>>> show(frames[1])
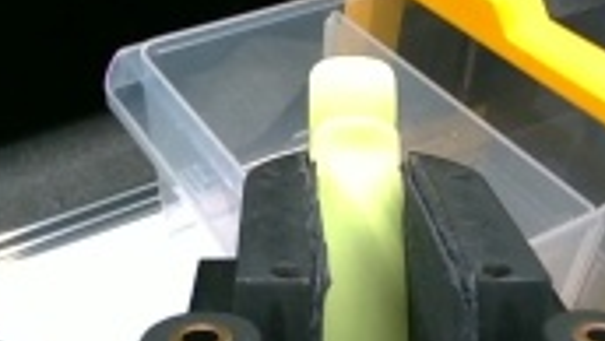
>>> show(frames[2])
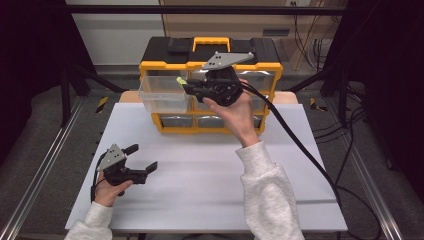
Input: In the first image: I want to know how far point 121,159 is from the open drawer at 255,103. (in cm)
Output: Looks like 152.5cm.
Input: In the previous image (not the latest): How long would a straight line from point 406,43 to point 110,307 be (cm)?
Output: Estimated: 32.7cm.
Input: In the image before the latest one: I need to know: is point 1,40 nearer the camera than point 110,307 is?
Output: no
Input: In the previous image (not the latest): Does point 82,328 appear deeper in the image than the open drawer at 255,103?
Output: yes
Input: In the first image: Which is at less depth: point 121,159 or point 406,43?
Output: Point 406,43, I think.
